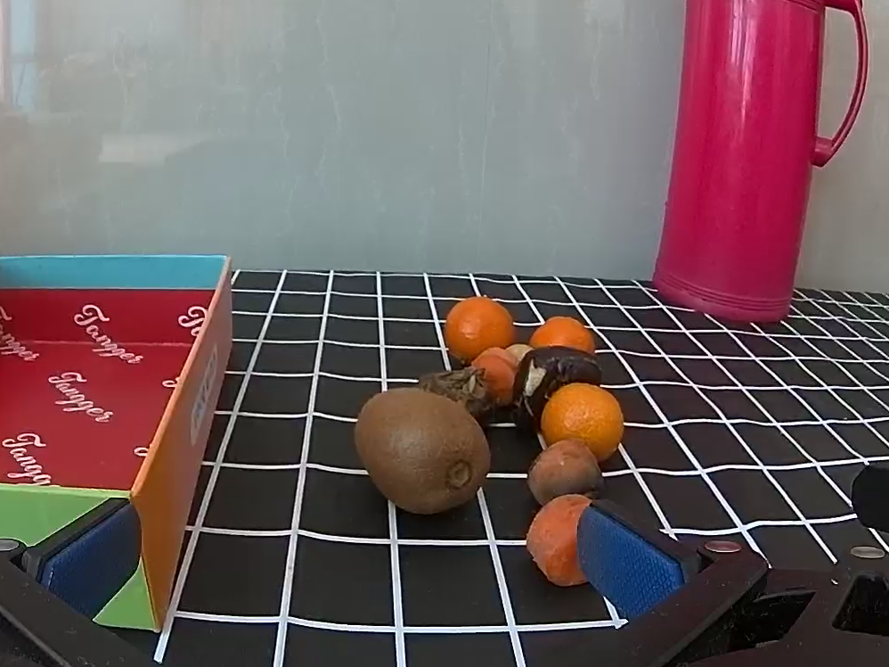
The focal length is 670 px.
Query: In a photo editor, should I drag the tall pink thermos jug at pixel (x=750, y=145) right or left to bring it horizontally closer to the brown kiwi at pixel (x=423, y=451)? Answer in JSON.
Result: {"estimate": "left"}
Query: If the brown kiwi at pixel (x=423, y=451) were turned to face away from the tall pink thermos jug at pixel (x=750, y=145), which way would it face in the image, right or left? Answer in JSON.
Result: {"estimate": "left"}
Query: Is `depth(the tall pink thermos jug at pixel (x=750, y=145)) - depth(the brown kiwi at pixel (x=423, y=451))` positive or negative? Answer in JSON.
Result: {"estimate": "positive"}
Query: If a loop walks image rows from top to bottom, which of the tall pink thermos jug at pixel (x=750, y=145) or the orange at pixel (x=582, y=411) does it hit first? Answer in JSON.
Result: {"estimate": "the tall pink thermos jug"}
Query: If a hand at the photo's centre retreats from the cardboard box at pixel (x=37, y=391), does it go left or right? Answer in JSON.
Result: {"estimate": "right"}
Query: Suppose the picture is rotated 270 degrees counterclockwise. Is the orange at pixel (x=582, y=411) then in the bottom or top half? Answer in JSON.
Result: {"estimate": "bottom"}
